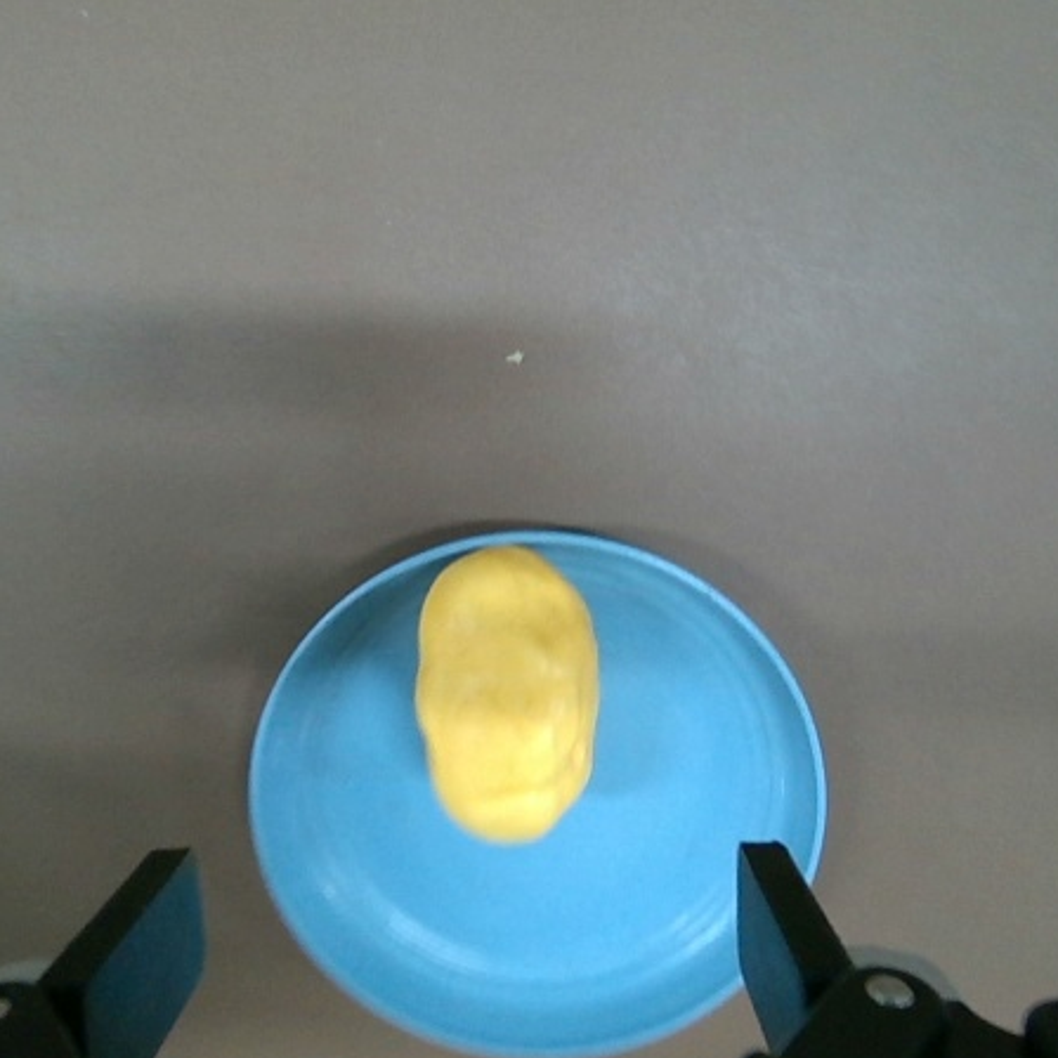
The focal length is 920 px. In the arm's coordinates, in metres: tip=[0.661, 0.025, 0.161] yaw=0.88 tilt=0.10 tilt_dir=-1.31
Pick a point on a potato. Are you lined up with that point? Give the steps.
Potato: pixel (508, 695)
Where the gripper would land: (509, 665)
Gap right in the picture ~ 0.000 m
Gap up in the picture ~ -0.008 m
Picture right, in the arm's axes = (cos(yaw), sin(yaw)) = (cos(0.88), sin(0.88)) = (0.637, 0.771)
Picture up, in the arm's axes = (-sin(yaw), cos(yaw)) = (-0.771, 0.637)
Move = gap right * picture right + gap up * picture up = 0.000 * (0.637, 0.771) + (-0.008) * (-0.771, 0.637) = (0.006, -0.005) m
New position = tip + move = (0.661, 0.025) + (0.006, -0.005) = (0.667, 0.020) m
Length of the move = sqrt(0.006**2 + (-0.005)**2) = 0.008 m
Lined up (within 0.02 m)? 0.008 < 0.02, so yes
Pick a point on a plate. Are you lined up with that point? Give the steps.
Plate: pixel (714, 905)
Where the gripper would land: (509, 665)
Gap right in the picture ~ 0.069 m
Gap up in the picture ~ -0.109 m
Picture right, in the arm's axes = (cos(yaw), sin(yaw)) = (cos(0.88), sin(0.88)) = (0.637, 0.771)
Picture up, in the arm's axes = (-sin(yaw), cos(yaw)) = (-0.771, 0.637)
Move = gap right * picture right + gap up * picture up = 0.069 * (0.637, 0.771) + (-0.109) * (-0.771, 0.637) = (0.128, -0.016) m
New position = tip + move = (0.661, 0.025) + (0.128, -0.016) = (0.789, 0.009) m
Length of the move = sqrt(0.128**2 + (-0.016)**2) = 0.129 m
Lined up (within 0.02 m)? 0.129 >= 0.02, so no
